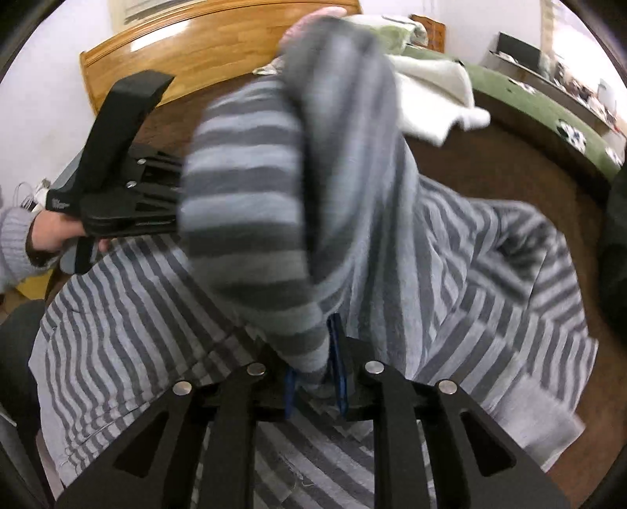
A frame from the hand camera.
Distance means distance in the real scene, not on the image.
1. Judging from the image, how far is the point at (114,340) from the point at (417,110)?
Approx. 19.9in
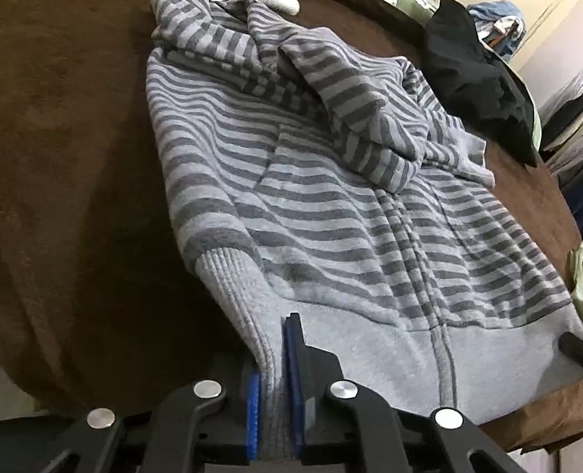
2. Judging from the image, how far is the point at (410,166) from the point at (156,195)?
Approx. 8.4in
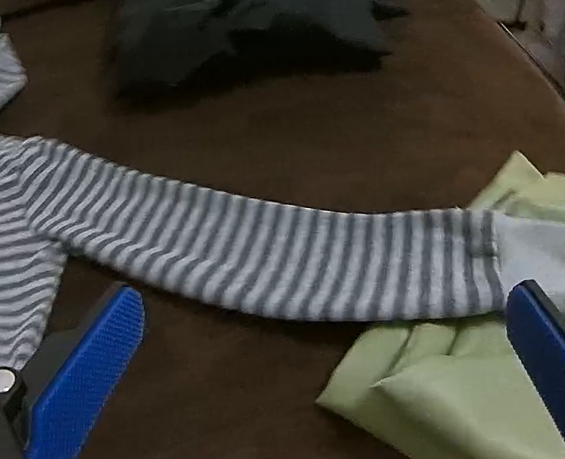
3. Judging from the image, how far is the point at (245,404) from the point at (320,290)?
Approx. 4.3in
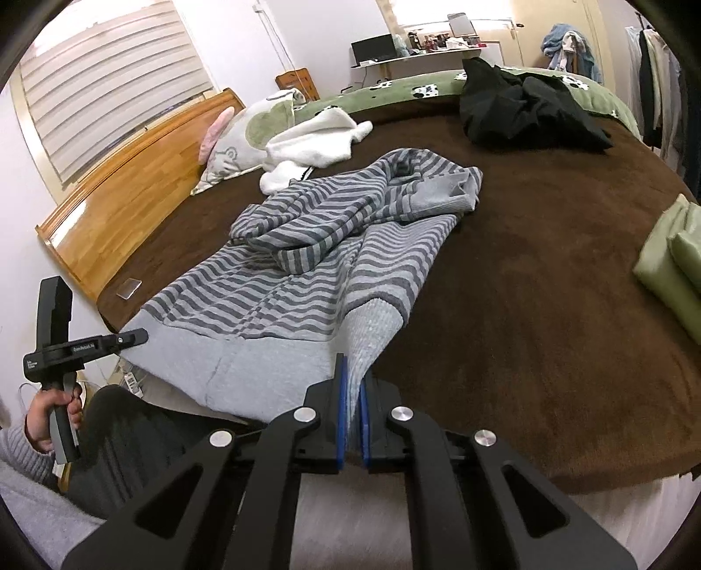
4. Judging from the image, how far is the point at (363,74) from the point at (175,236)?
Approx. 80.7in
